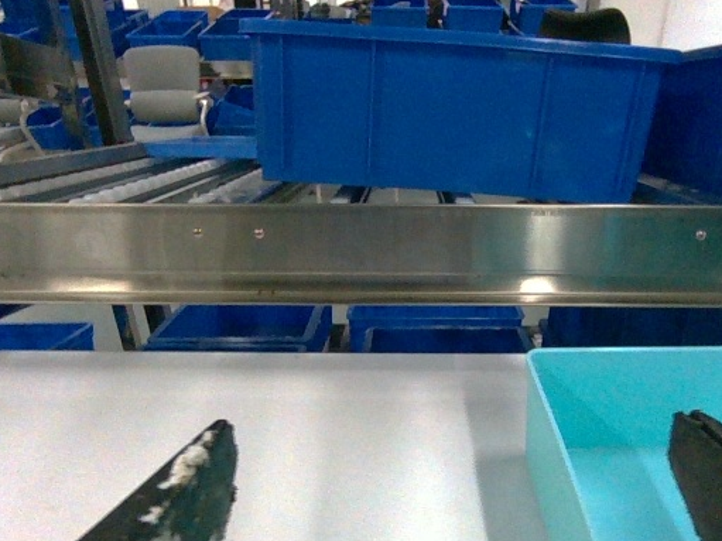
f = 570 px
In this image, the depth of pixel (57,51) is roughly 117.0 cm.
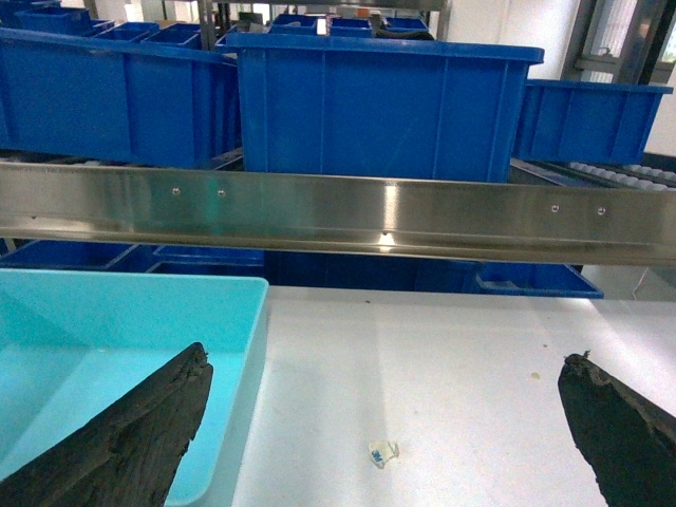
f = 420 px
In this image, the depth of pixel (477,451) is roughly 38.9 cm.
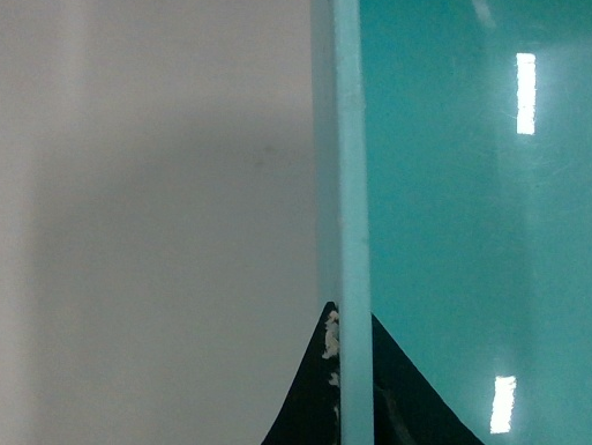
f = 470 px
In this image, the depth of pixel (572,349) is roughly 16.1 cm.
